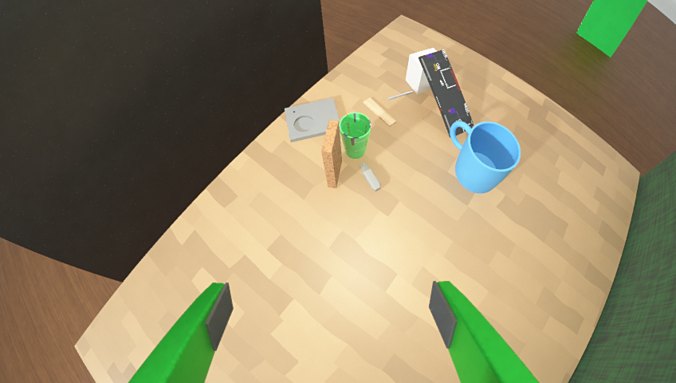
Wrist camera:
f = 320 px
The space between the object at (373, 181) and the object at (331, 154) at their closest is 32 mm.
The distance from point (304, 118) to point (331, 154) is 188 mm.
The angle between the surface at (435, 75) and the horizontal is 32°.
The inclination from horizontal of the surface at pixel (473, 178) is 88°.
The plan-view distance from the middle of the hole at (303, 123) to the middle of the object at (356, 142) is 107 mm.
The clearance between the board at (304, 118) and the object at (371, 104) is 54 mm.
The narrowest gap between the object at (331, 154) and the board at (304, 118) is 55 mm.
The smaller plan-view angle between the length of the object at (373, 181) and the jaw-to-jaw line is 64°.
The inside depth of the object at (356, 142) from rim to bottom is 73 mm.
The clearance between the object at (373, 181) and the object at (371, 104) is 91 mm.
